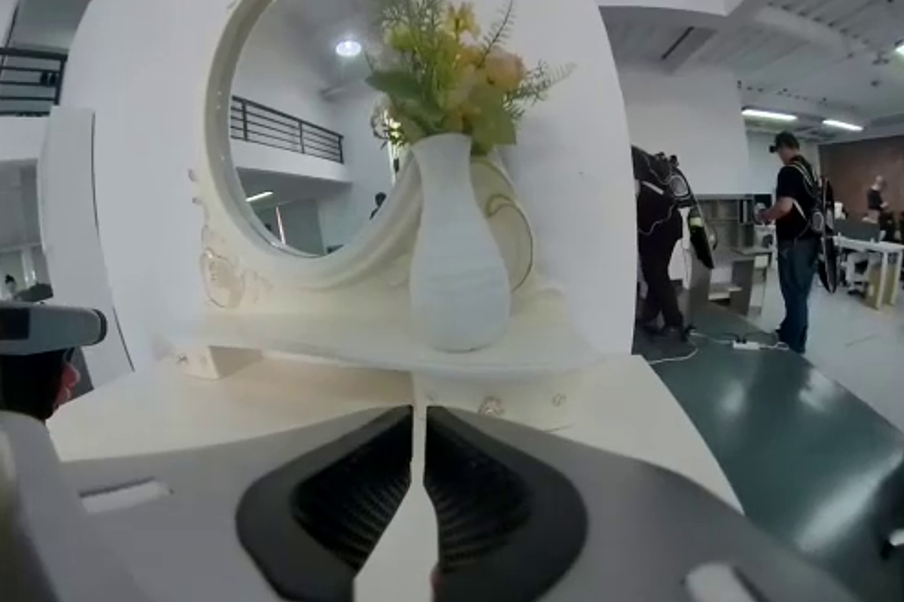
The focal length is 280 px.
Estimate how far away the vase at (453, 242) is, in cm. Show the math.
True span ≈ 23.5 cm
Endpoints: (438, 136), (469, 350)
Span in pixels = √((469 − 438)² + (350 − 136)²) = 216 px
Distance from the camera = focal length × true span / span in pixels = 280 × 23.5 / 216 = 30.5 cm
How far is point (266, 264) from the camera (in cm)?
52.6
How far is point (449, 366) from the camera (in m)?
0.286
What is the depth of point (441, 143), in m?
0.274
